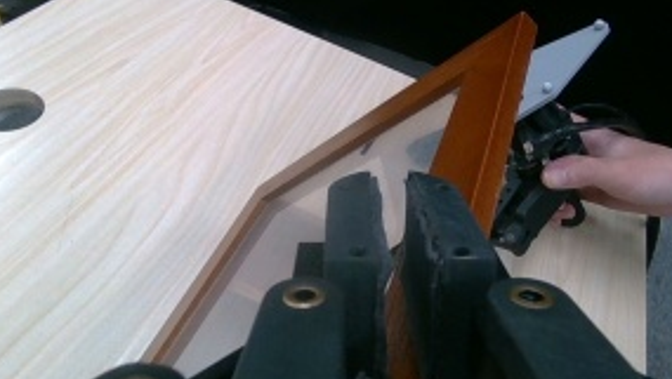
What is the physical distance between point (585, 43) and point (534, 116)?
0.054 m

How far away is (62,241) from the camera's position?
338mm

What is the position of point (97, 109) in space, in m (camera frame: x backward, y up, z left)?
(-0.419, 0.066, 0.195)

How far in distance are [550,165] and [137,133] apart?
0.313 meters

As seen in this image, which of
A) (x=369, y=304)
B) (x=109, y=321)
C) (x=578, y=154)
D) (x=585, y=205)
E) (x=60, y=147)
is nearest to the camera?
(x=369, y=304)

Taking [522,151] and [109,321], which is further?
[522,151]

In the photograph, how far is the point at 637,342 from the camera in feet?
1.248

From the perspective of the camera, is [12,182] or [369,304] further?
[12,182]

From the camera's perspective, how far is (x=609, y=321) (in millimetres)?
387

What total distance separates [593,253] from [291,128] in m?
0.279

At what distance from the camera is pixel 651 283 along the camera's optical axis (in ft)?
4.458

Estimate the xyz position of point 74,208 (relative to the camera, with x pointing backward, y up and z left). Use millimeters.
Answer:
(-356, -13, 182)

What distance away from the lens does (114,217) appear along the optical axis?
359mm

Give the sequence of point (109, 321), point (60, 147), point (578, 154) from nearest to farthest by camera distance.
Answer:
1. point (109, 321)
2. point (578, 154)
3. point (60, 147)

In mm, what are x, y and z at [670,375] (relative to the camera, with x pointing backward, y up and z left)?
(-1188, -437, -784)

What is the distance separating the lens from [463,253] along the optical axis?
0.258 ft

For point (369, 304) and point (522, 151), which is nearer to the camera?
point (369, 304)

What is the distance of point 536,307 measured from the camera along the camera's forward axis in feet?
0.231

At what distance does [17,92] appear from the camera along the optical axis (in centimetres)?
41.5

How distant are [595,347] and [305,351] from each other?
35 mm

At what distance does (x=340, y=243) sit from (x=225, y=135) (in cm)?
36.4

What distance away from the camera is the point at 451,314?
0.078 m

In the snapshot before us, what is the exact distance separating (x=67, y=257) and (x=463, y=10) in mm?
647
